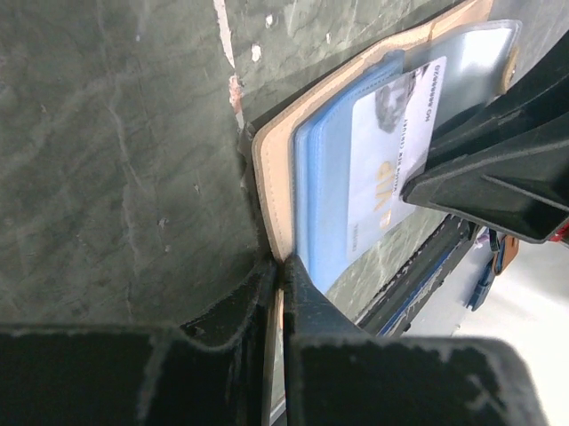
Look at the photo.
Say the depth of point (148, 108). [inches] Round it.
The camera is separated from point (148, 108) by 3 inches.
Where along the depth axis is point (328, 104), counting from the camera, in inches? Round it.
The camera is separated from point (328, 104) by 5 inches.
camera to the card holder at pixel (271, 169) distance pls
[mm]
The distance from the camera to the card holder at pixel (271, 169) is 119 millimeters.
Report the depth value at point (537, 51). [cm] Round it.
From the viewpoint of this photo, point (537, 51) is 32 centimeters away.
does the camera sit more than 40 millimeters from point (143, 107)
yes
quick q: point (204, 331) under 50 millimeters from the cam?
no
